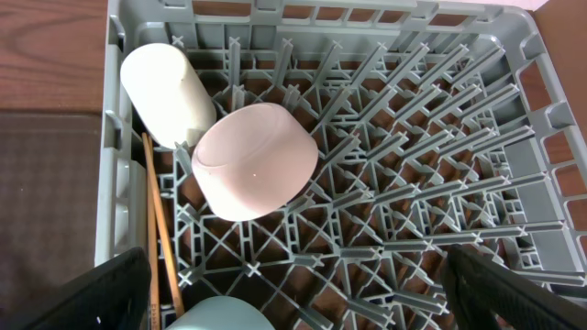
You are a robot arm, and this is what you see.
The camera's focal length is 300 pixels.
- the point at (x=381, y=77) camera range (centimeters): 41
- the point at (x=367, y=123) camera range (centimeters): 38
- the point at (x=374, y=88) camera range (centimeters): 41
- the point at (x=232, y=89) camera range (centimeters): 36
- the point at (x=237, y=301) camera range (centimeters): 24
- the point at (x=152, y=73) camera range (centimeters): 25
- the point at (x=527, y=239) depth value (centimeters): 38
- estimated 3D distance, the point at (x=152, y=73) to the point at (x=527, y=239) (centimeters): 48
